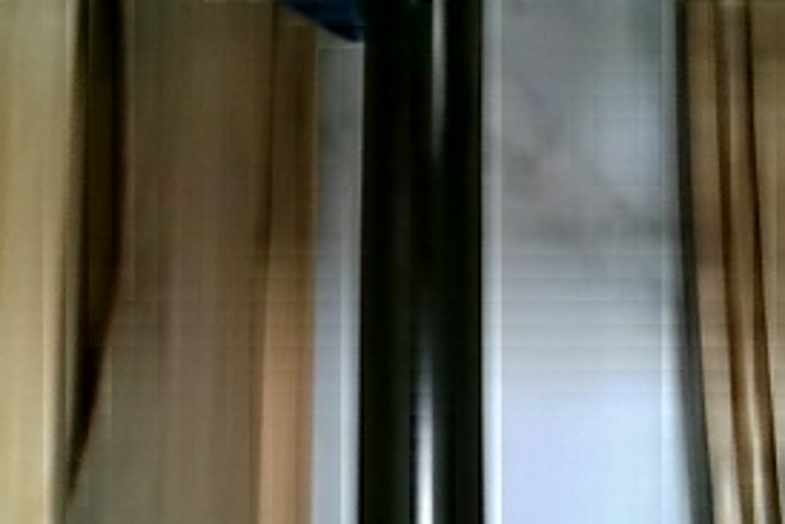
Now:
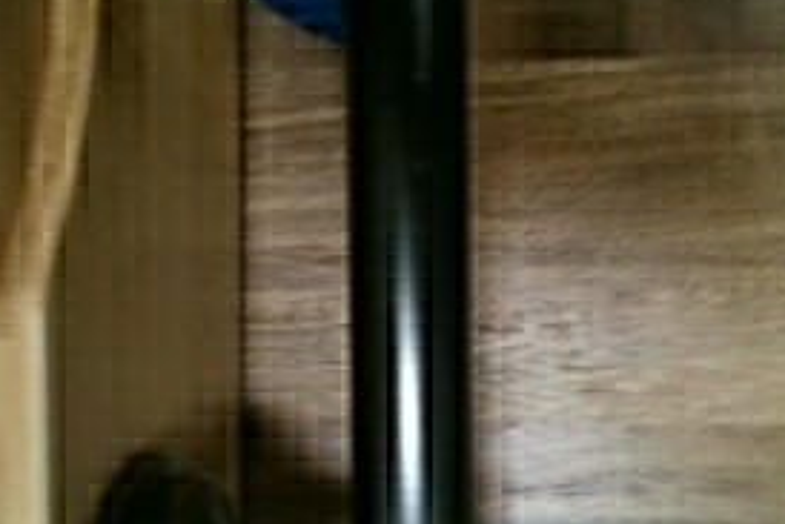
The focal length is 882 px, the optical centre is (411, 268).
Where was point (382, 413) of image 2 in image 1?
moved
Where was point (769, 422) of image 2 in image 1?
out of view
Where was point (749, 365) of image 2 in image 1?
out of view
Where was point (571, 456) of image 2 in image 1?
out of view
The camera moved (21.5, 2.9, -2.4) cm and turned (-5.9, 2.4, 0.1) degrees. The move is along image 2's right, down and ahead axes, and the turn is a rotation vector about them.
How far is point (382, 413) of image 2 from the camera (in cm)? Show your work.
In image 1: it moved, so can't triangulate
Estimated depth ≈ 14.4 cm
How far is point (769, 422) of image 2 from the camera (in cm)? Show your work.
In image 1: out of view, so can't triangulate
Estimated depth ≈ 20.3 cm
